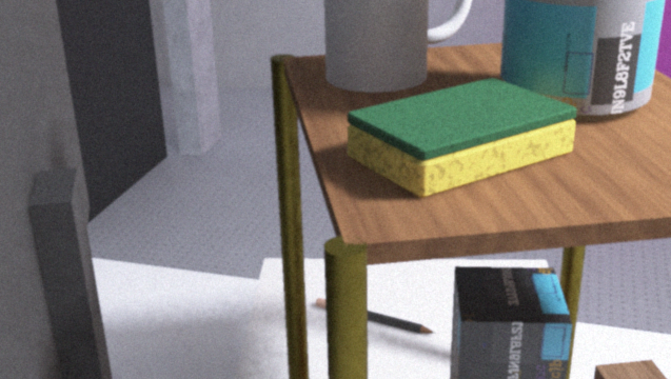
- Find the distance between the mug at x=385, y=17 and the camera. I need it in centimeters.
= 52.1
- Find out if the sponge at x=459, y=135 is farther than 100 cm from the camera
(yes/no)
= No.
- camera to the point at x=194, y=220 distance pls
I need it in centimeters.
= 261.9
